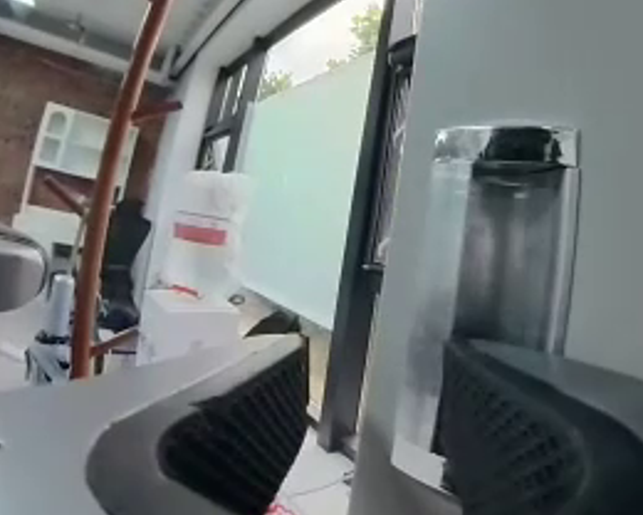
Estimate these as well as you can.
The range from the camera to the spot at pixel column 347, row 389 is 1522 millimeters.
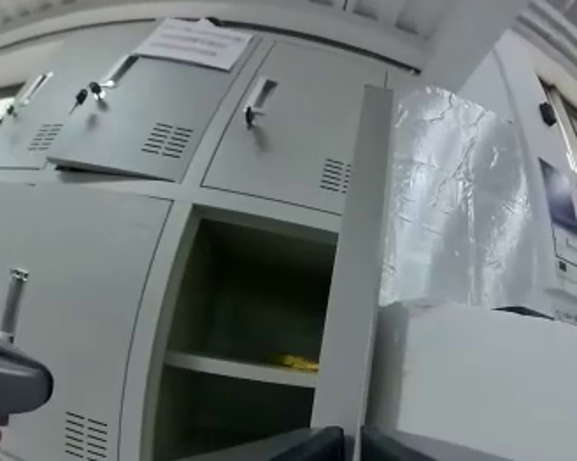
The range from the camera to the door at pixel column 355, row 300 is 114 millimeters.
